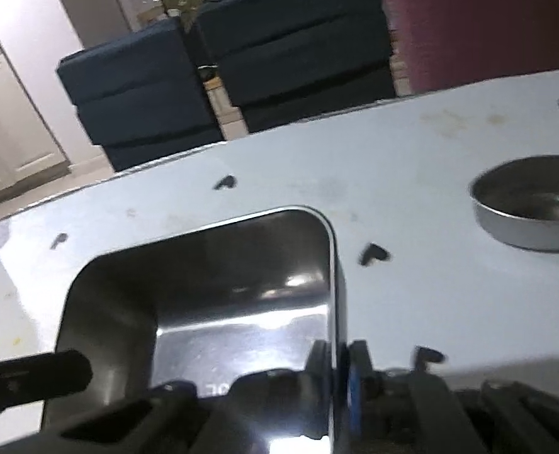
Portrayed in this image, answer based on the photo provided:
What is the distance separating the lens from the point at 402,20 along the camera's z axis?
1620mm

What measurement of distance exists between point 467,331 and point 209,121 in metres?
0.805

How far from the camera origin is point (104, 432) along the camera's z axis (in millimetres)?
75

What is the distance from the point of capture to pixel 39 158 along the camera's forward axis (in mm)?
2431

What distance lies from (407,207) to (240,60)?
64.9cm

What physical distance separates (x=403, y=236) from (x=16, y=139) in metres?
2.538

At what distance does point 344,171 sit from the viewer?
0.539 metres

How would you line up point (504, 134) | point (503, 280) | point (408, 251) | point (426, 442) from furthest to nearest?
point (504, 134)
point (408, 251)
point (503, 280)
point (426, 442)

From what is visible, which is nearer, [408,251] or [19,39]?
[408,251]

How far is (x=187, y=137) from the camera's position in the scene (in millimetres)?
1072

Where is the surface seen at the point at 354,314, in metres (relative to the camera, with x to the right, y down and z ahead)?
(0.065, 0.076, 0.402)

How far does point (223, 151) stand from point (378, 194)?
254 mm

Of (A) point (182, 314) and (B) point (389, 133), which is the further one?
(B) point (389, 133)

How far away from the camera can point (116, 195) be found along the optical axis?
2.216 feet

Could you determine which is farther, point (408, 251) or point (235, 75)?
point (235, 75)

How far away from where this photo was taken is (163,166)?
0.683 metres

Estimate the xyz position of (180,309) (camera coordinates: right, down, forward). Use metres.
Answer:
(-0.049, 0.040, 0.225)

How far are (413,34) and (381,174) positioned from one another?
1.351 metres

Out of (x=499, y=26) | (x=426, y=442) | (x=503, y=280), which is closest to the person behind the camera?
(x=426, y=442)

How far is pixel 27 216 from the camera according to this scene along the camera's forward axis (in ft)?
2.439

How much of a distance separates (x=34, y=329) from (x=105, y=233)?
0.163m

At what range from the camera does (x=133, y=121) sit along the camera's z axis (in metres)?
1.079

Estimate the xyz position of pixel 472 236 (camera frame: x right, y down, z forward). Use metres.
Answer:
(0.180, 0.008, 0.416)
